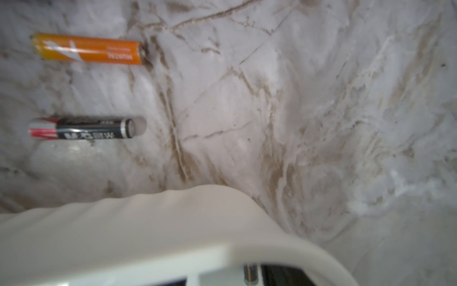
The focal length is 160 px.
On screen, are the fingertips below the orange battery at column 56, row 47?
Yes.
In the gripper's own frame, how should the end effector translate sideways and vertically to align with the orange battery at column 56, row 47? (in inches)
Left 3.0 inches, then up 3.6 inches.
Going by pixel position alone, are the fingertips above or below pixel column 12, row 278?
Above.
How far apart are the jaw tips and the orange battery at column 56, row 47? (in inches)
4.8 inches.
